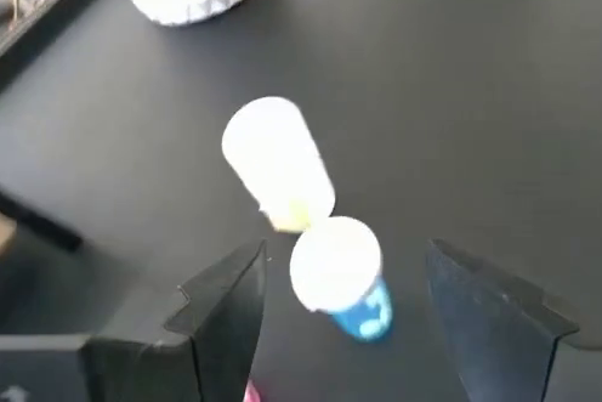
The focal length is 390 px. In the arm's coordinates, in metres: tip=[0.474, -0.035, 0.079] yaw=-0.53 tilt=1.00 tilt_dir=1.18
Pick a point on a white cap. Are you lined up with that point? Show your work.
White cap: at (342, 273)
Where the gripper would land if lowered straight down: (351, 267)
Gap right in the picture ≈ -0.003 m
Gap up in the picture ≈ -0.002 m
Picture right, in the arm's axes = (cos(yaw), sin(yaw)) = (cos(-0.53), sin(-0.53)) = (0.863, -0.506)
Picture up, in the arm's axes = (-sin(yaw), cos(yaw)) = (0.506, 0.863)
Move = gap right × picture right + gap up × picture up = -0.003 × (0.863, -0.506) + (-0.002) × (0.506, 0.863) = (-0.004, 0.000) m
New position = tip + move = (0.474, -0.035) + (-0.004, 0.000) = (0.470, -0.035) m
Length of the move = √((-0.004)² + 0.000²) = 0.004 m
Lined up (within 0.02 m)? 0.004 < 0.02, so yes
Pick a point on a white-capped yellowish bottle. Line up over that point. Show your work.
White-capped yellowish bottle: at (278, 163)
Where the gripper would land if lowered straight down: (351, 267)
Gap right in the picture ≈ -0.025 m
Gap up in the picture ≈ 0.046 m
Picture right, in the arm's axes = (cos(yaw), sin(yaw)) = (cos(-0.53), sin(-0.53)) = (0.863, -0.506)
Picture up, in the arm's axes = (-sin(yaw), cos(yaw)) = (0.506, 0.863)
Move = gap right × picture right + gap up × picture up = -0.025 × (0.863, -0.506) + 0.046 × (0.506, 0.863) = (0.002, 0.052) m
New position = tip + move = (0.474, -0.035) + (0.002, 0.052) = (0.476, 0.017) m
Length of the move = √(0.002² + 0.052²) = 0.052 m
Lined up to begin with (within 0.02 m)? 0.052 ≥ 0.02, so no
